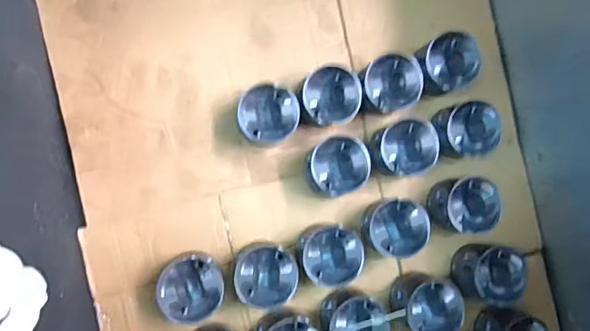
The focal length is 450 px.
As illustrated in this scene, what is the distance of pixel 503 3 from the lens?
2.410ft

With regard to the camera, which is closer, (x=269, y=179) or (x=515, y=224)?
(x=269, y=179)

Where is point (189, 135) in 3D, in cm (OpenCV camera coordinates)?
(-16.2, -4.5, 69.0)

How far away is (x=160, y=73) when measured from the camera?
26.91 inches

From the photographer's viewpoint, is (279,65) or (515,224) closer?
(279,65)

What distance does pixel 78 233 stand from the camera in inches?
25.58

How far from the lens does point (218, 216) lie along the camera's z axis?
69.1cm

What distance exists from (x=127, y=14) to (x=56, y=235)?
33.8cm

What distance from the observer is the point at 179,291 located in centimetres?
62.6

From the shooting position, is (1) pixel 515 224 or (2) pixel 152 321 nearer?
(2) pixel 152 321

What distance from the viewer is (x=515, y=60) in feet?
2.424

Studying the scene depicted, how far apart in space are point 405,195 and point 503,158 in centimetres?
19.4

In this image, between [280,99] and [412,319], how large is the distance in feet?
1.210

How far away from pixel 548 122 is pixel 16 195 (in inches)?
29.08

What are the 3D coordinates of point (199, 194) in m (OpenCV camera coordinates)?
(-0.146, 0.044, 0.689)

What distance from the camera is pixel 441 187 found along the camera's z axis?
70.4cm

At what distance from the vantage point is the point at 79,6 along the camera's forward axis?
2.165 feet

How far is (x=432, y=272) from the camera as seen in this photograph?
73.0cm

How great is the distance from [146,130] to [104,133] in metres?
0.059

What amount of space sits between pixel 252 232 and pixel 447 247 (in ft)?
1.055

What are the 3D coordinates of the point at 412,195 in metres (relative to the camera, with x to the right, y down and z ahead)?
(0.194, 0.049, 0.737)
